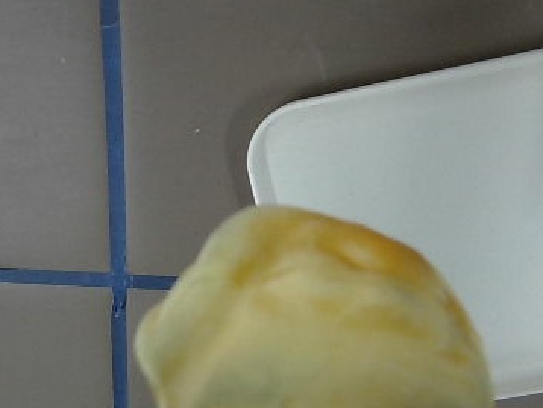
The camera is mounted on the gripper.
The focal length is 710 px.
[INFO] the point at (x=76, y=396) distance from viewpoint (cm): 46.2
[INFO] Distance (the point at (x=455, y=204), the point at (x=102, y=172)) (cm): 20.2
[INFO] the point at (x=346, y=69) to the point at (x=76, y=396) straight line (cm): 27.5
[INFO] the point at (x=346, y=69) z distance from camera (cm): 37.8
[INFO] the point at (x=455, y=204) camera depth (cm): 40.8
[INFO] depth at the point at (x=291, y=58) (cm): 37.5
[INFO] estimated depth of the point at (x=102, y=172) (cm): 39.8
